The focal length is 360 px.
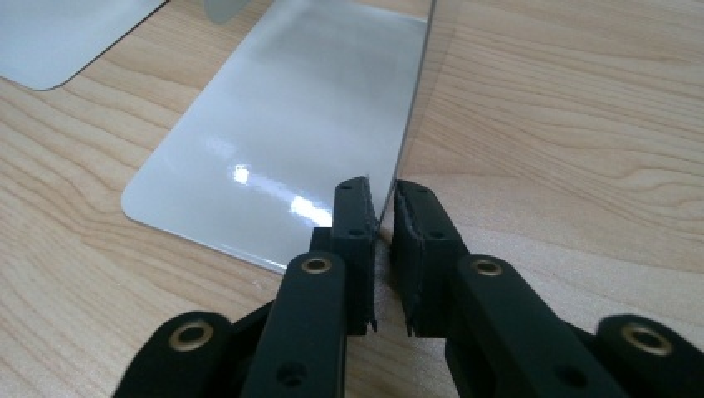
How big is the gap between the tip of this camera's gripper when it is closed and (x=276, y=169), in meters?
0.042

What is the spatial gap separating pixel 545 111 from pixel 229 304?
135 mm

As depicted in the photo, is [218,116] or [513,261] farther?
[218,116]

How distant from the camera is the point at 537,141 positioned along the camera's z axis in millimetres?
135

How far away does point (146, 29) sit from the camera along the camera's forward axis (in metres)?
0.169

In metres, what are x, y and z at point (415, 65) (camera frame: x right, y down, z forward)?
(0.028, -0.057, 0.155)

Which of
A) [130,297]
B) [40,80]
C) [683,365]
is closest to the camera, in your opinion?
[683,365]

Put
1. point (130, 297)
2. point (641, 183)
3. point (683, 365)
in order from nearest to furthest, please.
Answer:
point (683, 365) < point (130, 297) < point (641, 183)

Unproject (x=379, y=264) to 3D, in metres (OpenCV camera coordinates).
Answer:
(0.007, 0.017, 0.094)

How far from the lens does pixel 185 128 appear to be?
137 millimetres

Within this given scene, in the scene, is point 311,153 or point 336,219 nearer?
point 336,219

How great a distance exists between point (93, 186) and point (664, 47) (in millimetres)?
244

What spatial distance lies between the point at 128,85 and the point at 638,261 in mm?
198

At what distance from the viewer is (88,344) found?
98 mm

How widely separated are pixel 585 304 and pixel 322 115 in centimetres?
10.7

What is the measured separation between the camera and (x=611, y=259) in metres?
0.111

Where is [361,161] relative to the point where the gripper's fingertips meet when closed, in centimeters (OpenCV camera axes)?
(-0.5, -2.0, 1.7)

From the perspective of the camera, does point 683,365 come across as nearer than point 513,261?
Yes

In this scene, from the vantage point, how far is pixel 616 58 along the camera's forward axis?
0.159 meters

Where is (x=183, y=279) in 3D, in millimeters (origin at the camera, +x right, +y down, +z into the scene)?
(-50, 24, 107)

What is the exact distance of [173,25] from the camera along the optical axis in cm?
17.0

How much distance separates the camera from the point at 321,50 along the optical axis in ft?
0.521

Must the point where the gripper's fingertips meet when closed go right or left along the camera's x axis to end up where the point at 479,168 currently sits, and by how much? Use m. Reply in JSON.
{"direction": "right", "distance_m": 0.037}

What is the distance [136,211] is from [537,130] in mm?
147

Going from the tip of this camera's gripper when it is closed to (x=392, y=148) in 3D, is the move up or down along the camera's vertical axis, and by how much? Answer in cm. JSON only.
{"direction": "up", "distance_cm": 2.5}

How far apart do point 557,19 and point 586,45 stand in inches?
0.84

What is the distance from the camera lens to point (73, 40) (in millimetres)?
164
